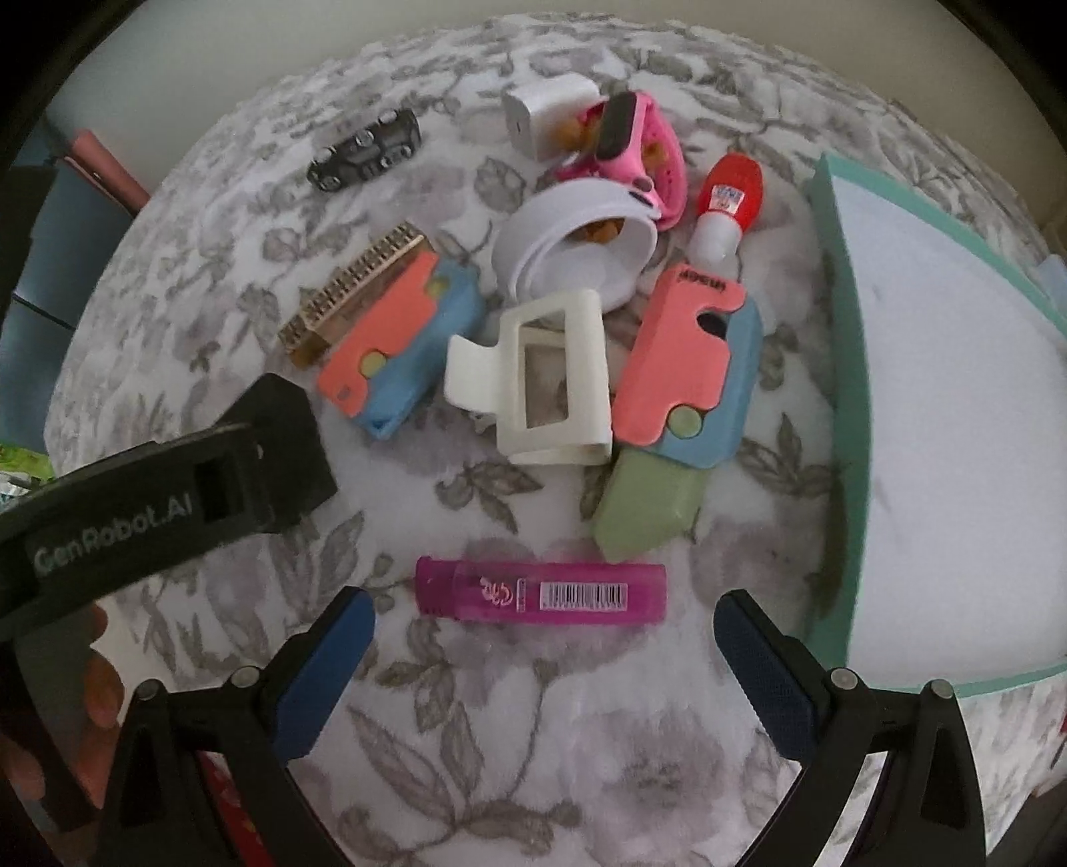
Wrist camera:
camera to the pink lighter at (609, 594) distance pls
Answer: 12 centimetres
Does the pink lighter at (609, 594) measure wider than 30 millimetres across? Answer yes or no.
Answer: no
